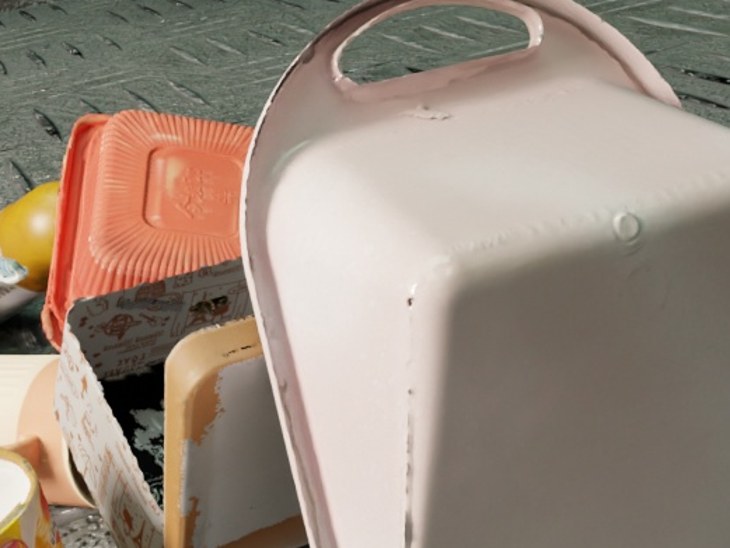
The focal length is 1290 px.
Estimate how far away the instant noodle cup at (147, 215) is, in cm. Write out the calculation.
Edges: (250, 127), (50, 343)
Physical span ≈ 18.5 cm
Span in the image = √((250 − 50)² + (343 − 127)²) = 294 px
Depth = focal length × physical span ÷ span in the image = 1290 × 18.5 ÷ 294 = 81.2 cm
